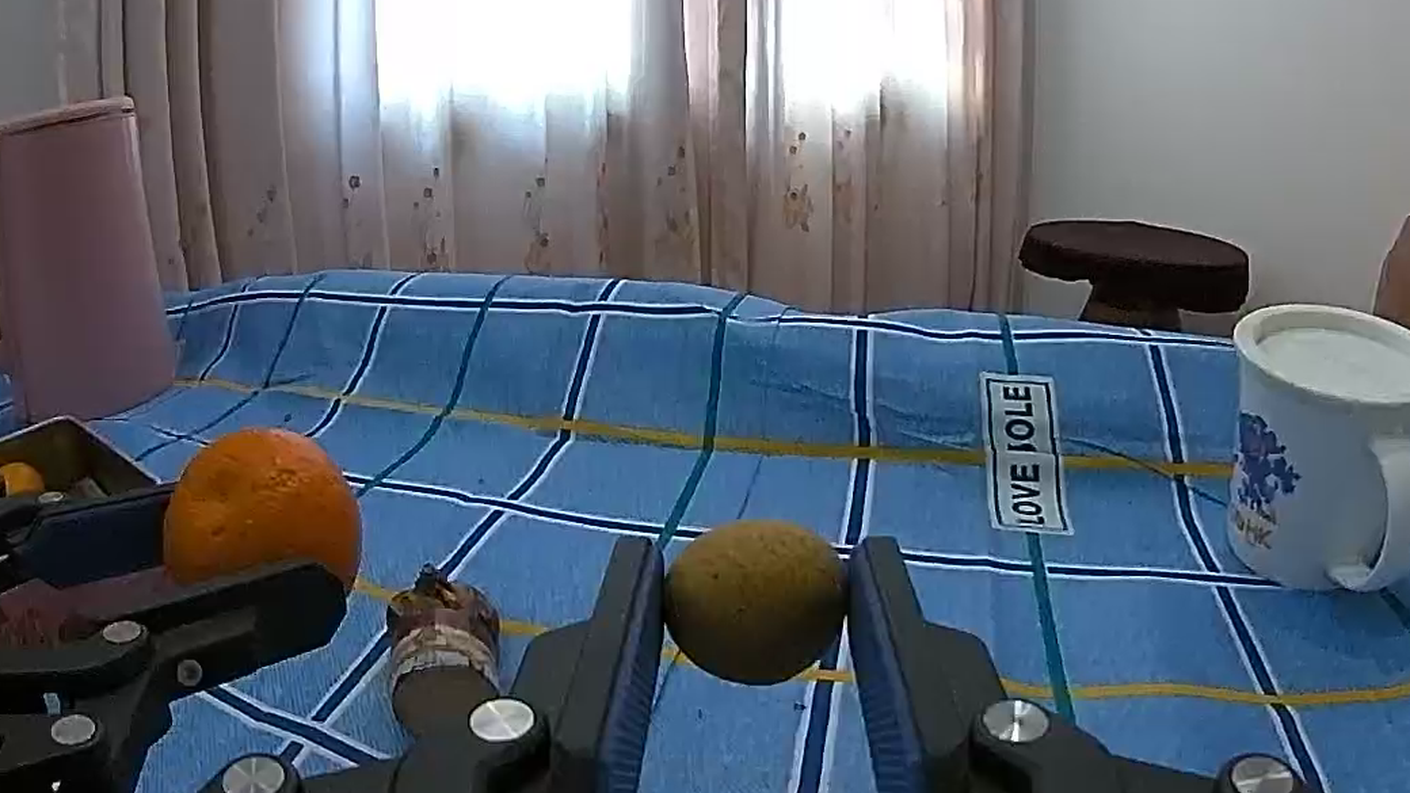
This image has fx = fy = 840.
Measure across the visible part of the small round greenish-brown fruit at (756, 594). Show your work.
Physical size ≈ 2.5 cm
Opposite edges: (756, 519), (756, 685)
Apparent size = 685 - 519 = 166 px
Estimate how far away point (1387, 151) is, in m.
1.715
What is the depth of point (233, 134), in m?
0.996
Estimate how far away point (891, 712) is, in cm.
8.4
